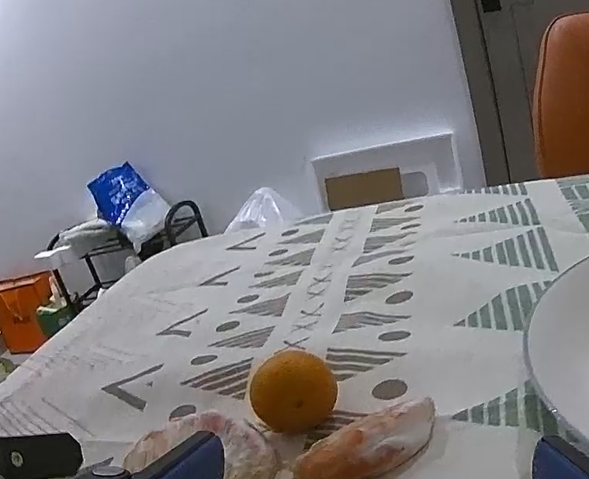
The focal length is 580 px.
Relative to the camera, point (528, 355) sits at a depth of 0.2 m.
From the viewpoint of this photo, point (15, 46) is 2.1 m away.
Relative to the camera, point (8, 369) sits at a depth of 2.4 m.
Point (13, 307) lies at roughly 2.5 m from the camera.
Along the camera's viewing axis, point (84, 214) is 2.3 m out.
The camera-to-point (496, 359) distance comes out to 0.3 m.
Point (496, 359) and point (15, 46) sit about 2.4 m from each other.
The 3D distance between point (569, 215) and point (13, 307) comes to 2.6 m.
